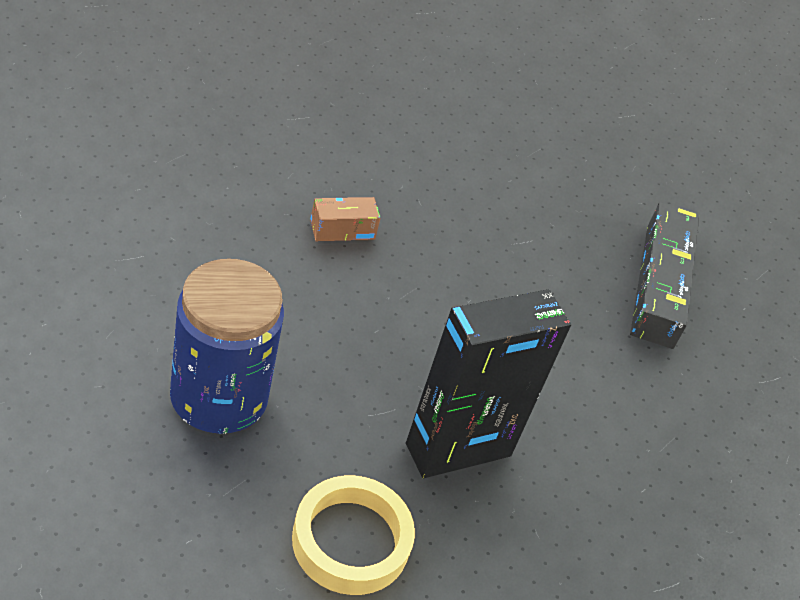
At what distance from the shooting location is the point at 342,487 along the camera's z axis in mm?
1015

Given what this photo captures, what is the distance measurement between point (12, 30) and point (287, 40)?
0.322 metres

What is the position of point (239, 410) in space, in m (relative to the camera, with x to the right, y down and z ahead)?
(-0.139, 0.096, 1.031)

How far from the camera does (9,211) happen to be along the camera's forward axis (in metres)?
1.185

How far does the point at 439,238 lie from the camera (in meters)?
1.279

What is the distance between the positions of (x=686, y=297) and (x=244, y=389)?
49.0cm

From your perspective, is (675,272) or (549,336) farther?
(675,272)

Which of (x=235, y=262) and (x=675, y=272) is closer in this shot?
(x=235, y=262)

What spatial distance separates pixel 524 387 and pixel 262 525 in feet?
0.821

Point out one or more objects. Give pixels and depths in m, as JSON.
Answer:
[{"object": "jar", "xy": [225, 345], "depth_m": 0.964}]

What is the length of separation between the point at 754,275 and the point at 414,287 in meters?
0.401

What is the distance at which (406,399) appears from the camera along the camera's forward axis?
1123 mm

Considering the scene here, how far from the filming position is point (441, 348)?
3.221ft

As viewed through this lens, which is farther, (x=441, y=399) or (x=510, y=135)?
(x=510, y=135)

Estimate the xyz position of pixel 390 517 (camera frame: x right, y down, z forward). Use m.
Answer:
(-0.008, 0.186, 1.020)

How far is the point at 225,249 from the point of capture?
1208 millimetres

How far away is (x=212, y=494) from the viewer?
1.014m

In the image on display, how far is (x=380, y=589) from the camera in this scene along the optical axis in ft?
3.227
